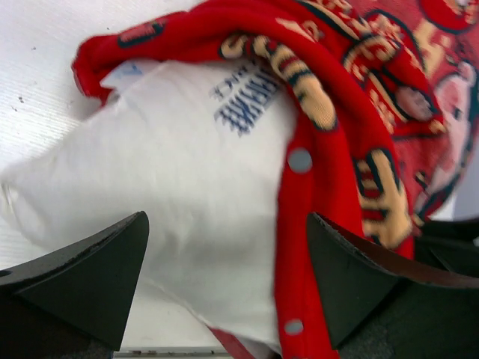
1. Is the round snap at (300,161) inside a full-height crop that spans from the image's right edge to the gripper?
yes
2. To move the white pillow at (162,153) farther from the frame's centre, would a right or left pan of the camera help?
right
